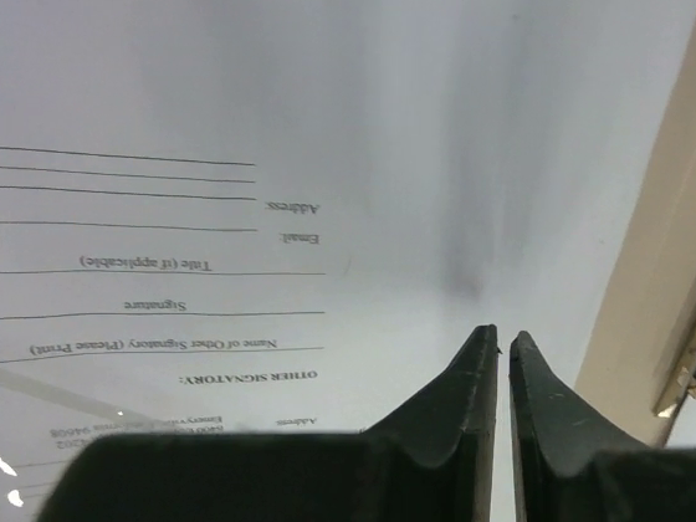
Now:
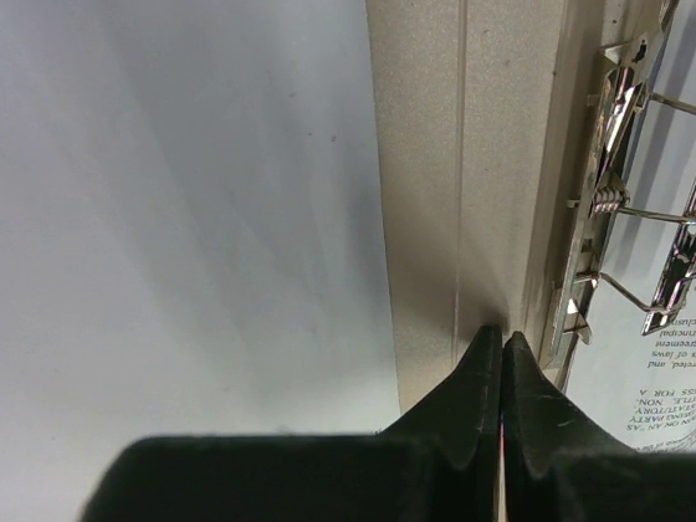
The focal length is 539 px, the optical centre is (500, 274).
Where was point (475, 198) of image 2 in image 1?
[650, 287]
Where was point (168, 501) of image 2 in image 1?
on the gripper
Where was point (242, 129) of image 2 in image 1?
[550, 232]
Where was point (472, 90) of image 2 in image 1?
[668, 225]
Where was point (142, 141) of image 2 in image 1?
[502, 231]
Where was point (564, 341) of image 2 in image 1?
[676, 396]
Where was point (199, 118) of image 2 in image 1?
[533, 223]
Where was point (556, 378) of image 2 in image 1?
[662, 425]
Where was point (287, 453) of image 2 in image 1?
on the gripper
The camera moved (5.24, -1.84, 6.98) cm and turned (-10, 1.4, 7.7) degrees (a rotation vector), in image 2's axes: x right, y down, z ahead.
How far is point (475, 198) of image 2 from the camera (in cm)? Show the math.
Match in image 1: (650, 287)
Lens distortion: small
With the camera's turn undone = (650, 287) rotated by (10, -1.4, -7.7) degrees = (632, 173)
Parallax in x = 632 - 475 = 157 px
Pixels from centre = 632 - 500 = 132 px
Depth = (focal length · move right - pixels from centre · move ahead) / parallax = (539 · 5.24 - 132 · 6.98) / 157 = (2824.36 - 921.36) / 157 = 1903 / 157 = 12.1 cm
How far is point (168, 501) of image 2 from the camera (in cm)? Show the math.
Match in image 1: it moves with the camera, so can't triangulate
Depth by eye ≈ 3.1 cm
